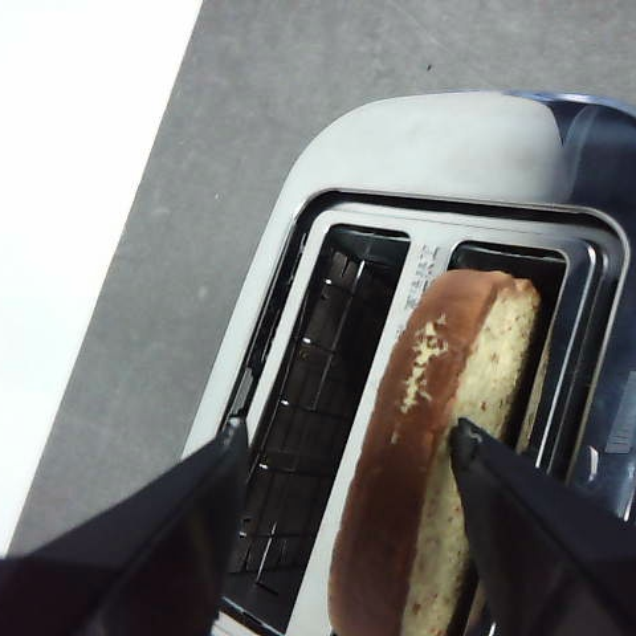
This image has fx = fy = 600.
Give the depth of the toaster at 607,159 relative to the camera. 184 millimetres
If I want the fingers aimed exactly at the toaster at 607,159, how do I shift them without going forward? right 77 millimetres / up 52 millimetres
